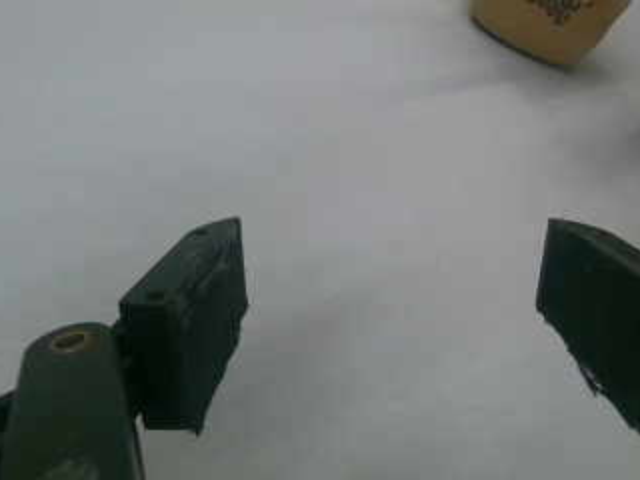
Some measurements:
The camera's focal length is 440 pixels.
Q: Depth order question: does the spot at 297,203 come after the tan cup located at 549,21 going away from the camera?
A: no
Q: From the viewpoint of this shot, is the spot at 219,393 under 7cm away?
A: no
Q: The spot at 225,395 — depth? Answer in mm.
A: 125mm
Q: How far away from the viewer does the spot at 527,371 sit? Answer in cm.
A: 14.5cm
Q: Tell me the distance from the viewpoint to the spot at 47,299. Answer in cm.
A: 13.1cm
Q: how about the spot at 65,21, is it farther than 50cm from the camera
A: no
